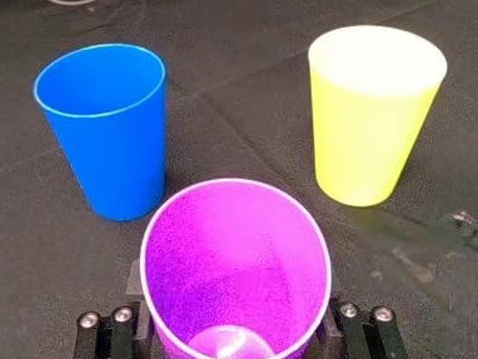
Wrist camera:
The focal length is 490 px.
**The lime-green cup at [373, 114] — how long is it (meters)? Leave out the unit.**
0.095

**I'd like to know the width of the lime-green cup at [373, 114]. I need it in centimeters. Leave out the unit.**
5.4

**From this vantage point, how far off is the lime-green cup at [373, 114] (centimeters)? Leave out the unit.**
21.8

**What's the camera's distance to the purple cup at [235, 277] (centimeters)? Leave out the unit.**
18.9

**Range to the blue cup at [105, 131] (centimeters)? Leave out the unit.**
22.0

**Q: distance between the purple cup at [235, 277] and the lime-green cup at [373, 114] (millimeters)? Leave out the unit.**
94

